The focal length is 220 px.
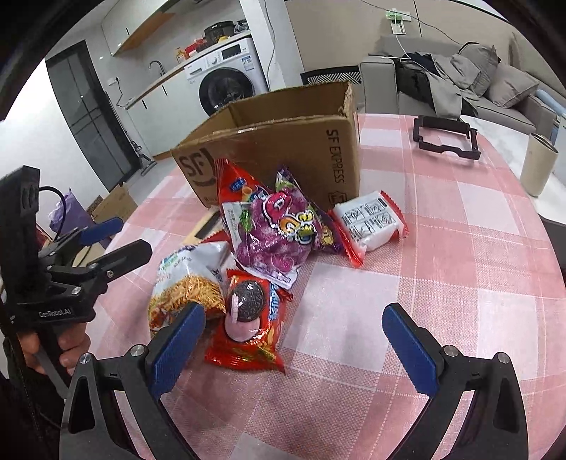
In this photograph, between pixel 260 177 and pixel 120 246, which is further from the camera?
pixel 120 246

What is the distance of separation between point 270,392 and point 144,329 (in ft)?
0.506

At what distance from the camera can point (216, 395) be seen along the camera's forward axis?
0.125 meters

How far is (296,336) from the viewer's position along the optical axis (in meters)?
0.144

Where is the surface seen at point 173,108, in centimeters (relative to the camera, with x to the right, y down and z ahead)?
(-111.1, -126.3, 149.5)

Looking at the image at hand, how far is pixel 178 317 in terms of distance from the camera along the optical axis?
0.286ft

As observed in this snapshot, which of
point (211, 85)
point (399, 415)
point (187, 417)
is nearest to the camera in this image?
point (399, 415)

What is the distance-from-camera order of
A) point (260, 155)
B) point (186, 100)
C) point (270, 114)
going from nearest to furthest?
1. point (260, 155)
2. point (270, 114)
3. point (186, 100)

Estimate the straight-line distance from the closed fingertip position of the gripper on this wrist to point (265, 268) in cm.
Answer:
4.1

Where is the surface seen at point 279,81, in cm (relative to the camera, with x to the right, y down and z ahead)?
(-9.4, -109.7, 115.2)

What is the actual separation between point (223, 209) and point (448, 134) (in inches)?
15.30

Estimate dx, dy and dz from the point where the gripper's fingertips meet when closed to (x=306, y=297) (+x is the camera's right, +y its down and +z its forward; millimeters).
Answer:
(9, 3, 33)

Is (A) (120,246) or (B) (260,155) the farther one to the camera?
(A) (120,246)

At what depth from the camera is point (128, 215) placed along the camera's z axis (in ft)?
3.799

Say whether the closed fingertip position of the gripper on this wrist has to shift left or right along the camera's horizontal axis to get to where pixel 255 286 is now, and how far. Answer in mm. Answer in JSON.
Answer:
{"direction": "left", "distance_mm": 27}

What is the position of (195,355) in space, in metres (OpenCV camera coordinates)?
(-0.081, 0.091, 0.149)

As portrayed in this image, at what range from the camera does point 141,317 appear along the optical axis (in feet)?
0.621

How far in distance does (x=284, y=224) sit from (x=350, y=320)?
84 millimetres

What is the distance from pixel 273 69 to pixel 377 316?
1545 millimetres

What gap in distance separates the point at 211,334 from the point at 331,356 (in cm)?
9.8

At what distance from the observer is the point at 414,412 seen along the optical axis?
8.8cm

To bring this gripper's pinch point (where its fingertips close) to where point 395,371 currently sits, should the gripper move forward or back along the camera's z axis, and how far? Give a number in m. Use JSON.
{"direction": "back", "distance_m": 0.019}

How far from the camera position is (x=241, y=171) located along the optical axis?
173mm

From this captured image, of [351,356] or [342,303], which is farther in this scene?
[342,303]

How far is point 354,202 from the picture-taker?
7.21 inches

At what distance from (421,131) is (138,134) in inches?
108.58

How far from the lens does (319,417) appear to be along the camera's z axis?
10.3cm
